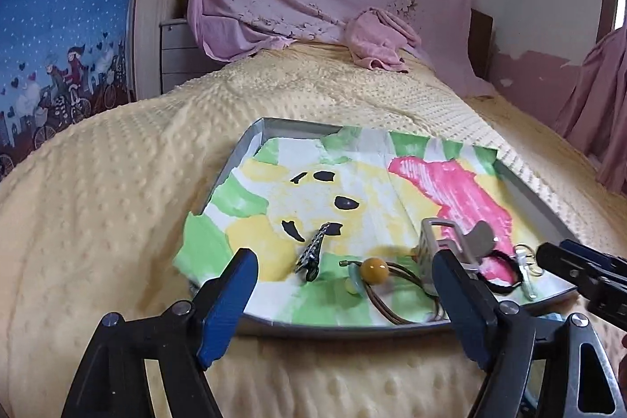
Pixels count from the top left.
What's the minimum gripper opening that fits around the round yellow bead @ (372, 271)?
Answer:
approx. 1.8 cm
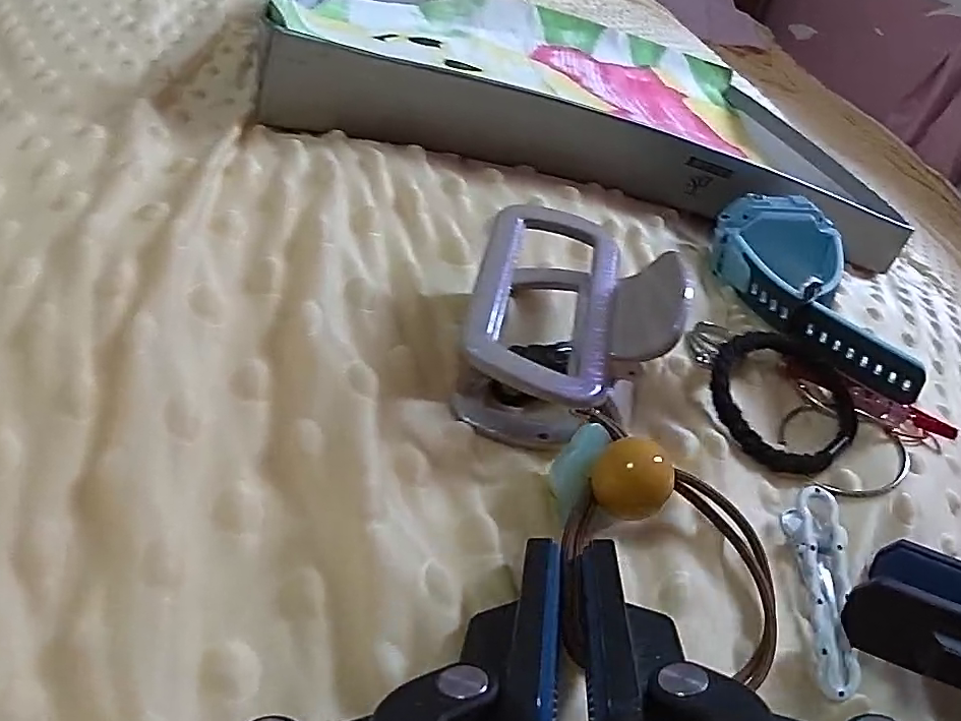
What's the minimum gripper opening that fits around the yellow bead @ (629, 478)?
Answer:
approx. 1.7 cm
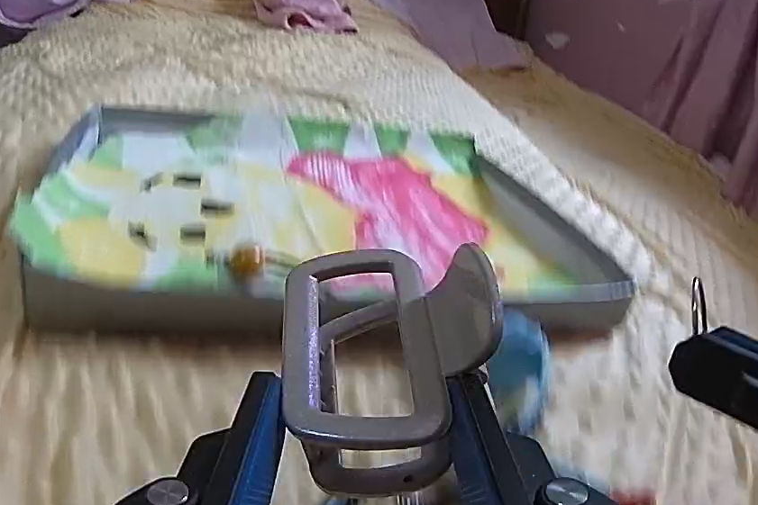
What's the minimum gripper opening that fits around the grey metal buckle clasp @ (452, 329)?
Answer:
approx. 4.1 cm
